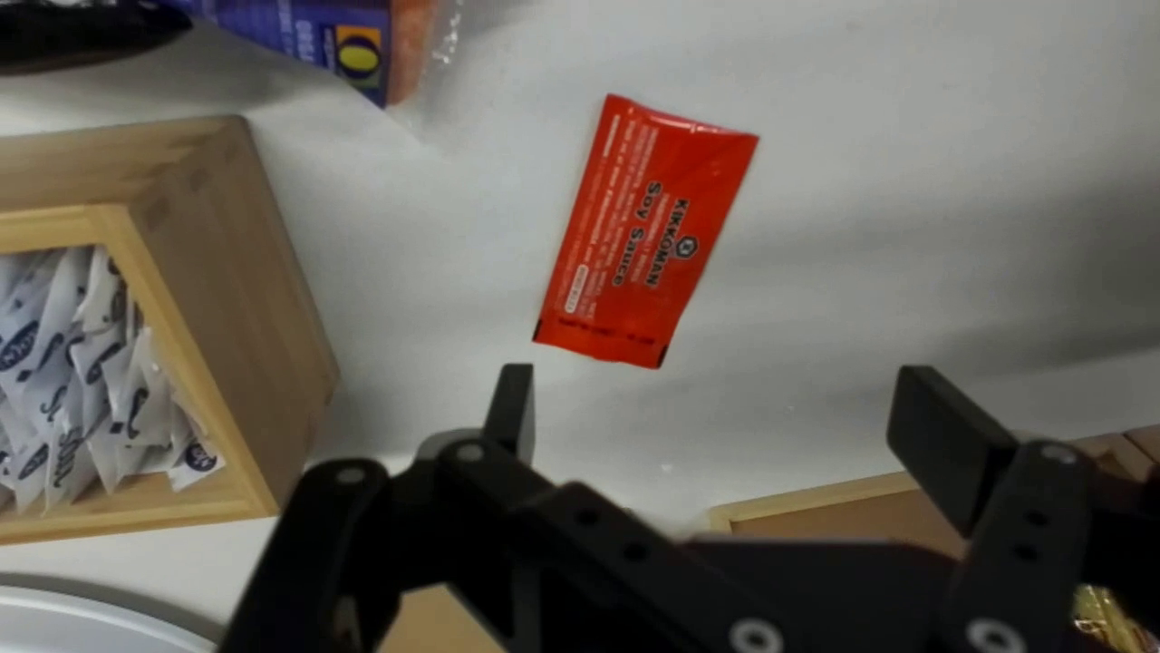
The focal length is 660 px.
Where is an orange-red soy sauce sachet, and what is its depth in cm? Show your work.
Location: (645, 236)
Edges: (570, 215), (709, 258)
Size in pixels = √((709 − 570)² + (258 − 215)²) = 145 px
True size ≈ 4.5 cm
Depth = focal length × true size ÷ size in pixels = 660 × 4.5 ÷ 145 = 20.5 cm
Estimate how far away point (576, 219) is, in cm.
19.7
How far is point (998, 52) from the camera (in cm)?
17.8
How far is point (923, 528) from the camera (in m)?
0.25
